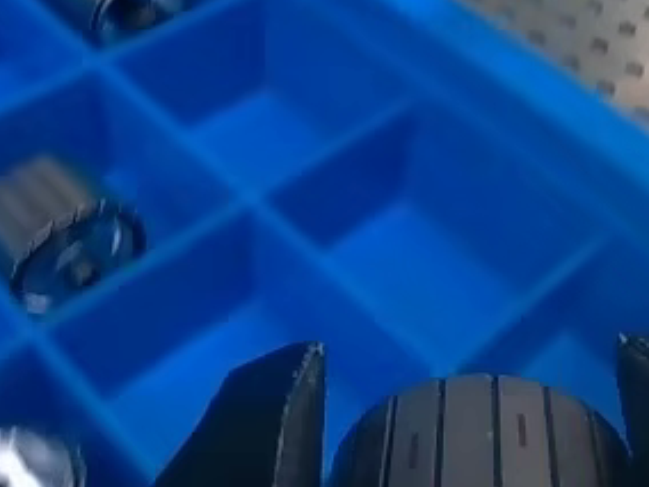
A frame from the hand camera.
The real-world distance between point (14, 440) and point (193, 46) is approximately 11 centimetres.
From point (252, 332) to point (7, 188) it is 6 centimetres.
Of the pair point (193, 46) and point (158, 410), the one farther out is point (193, 46).
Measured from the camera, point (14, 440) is 16 centimetres away.
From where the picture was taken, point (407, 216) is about 22 centimetres away.
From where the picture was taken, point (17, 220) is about 19 centimetres away.
